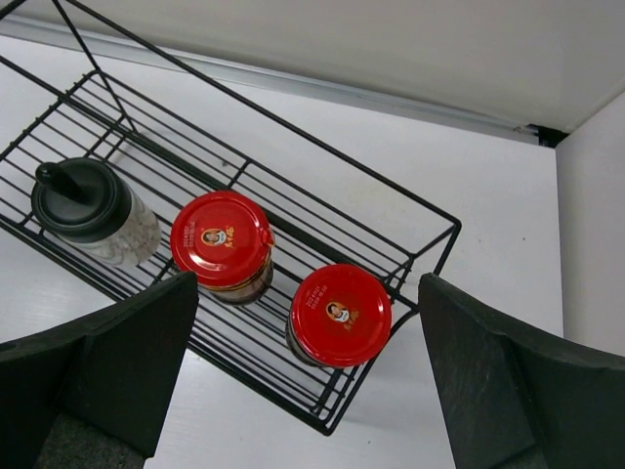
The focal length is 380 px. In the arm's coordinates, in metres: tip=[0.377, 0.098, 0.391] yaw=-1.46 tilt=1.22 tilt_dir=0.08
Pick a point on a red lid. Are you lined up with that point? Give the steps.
Red lid: at (342, 307)
Where the gripper would land if lowered vertically: (298, 315)
Error right in the picture ≈ 0.028 m
Error up in the picture ≈ 0.006 m
Picture right, in the arm's axes = (cos(yaw), sin(yaw)) = (cos(-1.46), sin(-1.46)) = (0.111, -0.994)
Picture up, in the arm's axes = (-sin(yaw), cos(yaw)) = (0.994, 0.111)
Move = error right × picture right + error up × picture up = 0.028 × (0.111, -0.994) + 0.006 × (0.994, 0.111) = (0.009, -0.027) m
Target = tip + move = (0.377, 0.098) + (0.009, -0.027) = (0.386, 0.071) m
Length of the move = √(0.009² + (-0.027)²) = 0.028 m
Lined up (within 0.02 m)? 0.028 ≥ 0.02, so no
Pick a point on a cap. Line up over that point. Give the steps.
Cap: at (81, 200)
Where the gripper would land if lowered vertically: (298, 315)
Error right in the picture ≈ -0.159 m
Error up in the picture ≈ 0.081 m
Picture right, in the arm's axes = (cos(yaw), sin(yaw)) = (cos(-1.46), sin(-1.46)) = (0.111, -0.994)
Picture up, in the arm's axes = (-sin(yaw), cos(yaw)) = (0.994, 0.111)
Move = error right × picture right + error up × picture up = -0.159 × (0.111, -0.994) + 0.081 × (0.994, 0.111) = (0.063, 0.167) m
Target = tip + move = (0.377, 0.098) + (0.063, 0.167) = (0.440, 0.265) m
Length of the move = √(0.063² + 0.167²) = 0.178 m
Already lined up (within 0.02 m)? 0.178 ≥ 0.02, so no
